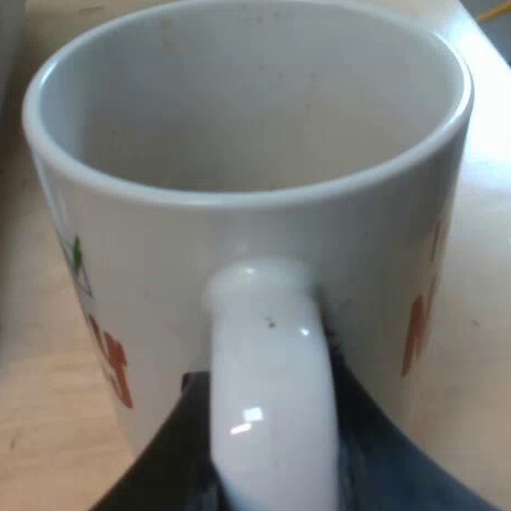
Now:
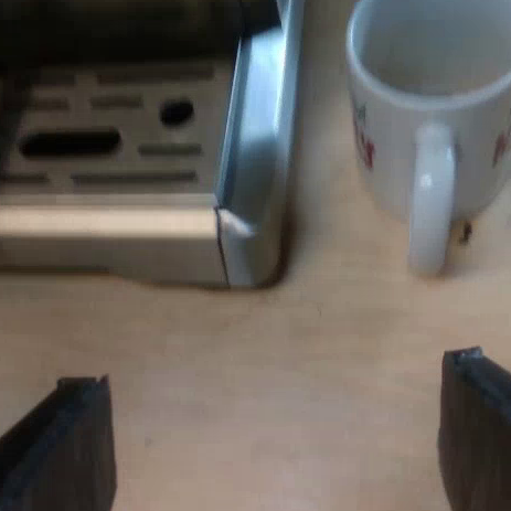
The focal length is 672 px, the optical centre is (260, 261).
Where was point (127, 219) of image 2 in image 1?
out of view
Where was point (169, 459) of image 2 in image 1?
out of view
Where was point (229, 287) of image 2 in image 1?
out of view
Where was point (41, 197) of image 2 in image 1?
out of view
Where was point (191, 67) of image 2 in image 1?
out of view
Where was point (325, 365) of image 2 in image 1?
out of view
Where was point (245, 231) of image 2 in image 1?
out of view
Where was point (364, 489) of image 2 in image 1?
out of view
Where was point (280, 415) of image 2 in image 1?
out of view
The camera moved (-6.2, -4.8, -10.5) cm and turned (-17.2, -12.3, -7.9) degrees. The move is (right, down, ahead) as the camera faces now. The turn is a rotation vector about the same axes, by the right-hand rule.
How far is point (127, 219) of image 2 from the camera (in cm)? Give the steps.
Same point in image 1: out of view, so can't triangulate
Depth by eye ≈ 32.8 cm
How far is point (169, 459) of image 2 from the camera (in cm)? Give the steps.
Same point in image 1: out of view, so can't triangulate
Depth by eye ≈ 32.8 cm
